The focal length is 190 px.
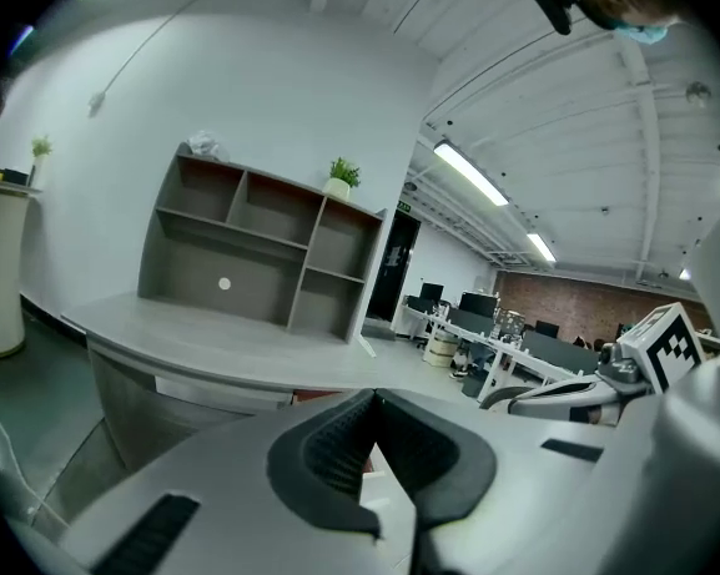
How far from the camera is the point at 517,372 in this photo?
3184mm

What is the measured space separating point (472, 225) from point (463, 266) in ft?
4.315

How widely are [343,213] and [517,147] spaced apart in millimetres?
2265

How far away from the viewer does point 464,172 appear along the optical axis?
66.82 inches

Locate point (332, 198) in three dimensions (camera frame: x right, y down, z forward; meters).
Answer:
(-0.105, -0.333, 0.677)

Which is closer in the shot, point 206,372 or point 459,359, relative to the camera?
point 206,372

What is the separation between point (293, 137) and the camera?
69.8 centimetres

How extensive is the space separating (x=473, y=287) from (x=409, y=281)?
2109 millimetres

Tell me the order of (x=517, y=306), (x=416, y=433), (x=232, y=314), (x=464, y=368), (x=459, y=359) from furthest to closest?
(x=517, y=306), (x=459, y=359), (x=464, y=368), (x=232, y=314), (x=416, y=433)

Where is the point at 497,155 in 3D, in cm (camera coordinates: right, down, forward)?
(159.5, -162.2, 167.9)

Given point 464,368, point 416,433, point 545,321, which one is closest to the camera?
point 416,433

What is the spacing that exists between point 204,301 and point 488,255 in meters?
5.569

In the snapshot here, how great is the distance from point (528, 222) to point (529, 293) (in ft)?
8.174

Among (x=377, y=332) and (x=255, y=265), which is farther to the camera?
(x=377, y=332)

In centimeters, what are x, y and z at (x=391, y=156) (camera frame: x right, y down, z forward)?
(14.9, -67.5, 85.8)

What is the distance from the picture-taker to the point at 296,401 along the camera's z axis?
43.2 cm

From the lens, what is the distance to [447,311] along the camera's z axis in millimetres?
2850

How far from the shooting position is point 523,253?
12.065ft

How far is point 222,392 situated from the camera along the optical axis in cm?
37.4

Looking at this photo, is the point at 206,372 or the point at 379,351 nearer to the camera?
the point at 206,372

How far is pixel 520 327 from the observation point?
1.898 metres

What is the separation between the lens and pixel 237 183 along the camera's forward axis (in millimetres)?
646

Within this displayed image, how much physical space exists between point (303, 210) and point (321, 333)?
0.534 metres
